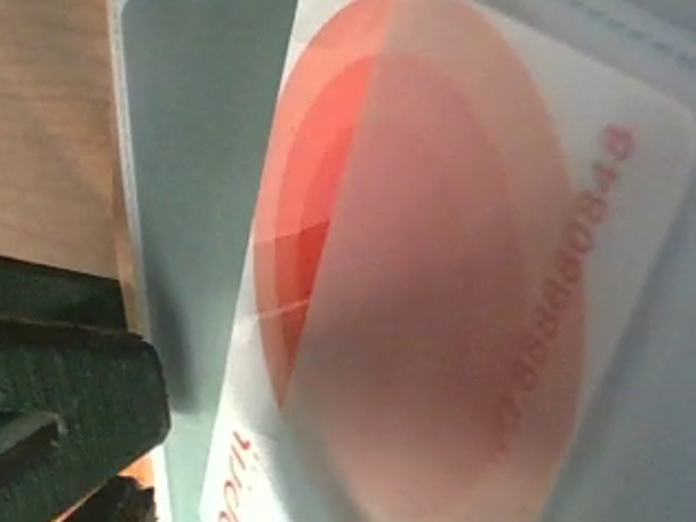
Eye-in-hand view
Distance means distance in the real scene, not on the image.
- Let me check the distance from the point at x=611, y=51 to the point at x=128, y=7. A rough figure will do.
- Approximately 0.08 meters
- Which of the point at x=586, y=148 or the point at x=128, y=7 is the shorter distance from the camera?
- The point at x=586, y=148
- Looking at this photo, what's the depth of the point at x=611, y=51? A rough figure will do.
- Approximately 0.07 meters
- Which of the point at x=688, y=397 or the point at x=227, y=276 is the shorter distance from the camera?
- The point at x=688, y=397
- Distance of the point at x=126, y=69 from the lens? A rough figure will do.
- Approximately 0.13 meters
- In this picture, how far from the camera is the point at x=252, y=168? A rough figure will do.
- Approximately 0.11 meters
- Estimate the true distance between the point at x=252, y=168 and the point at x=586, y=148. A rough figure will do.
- Approximately 0.05 meters
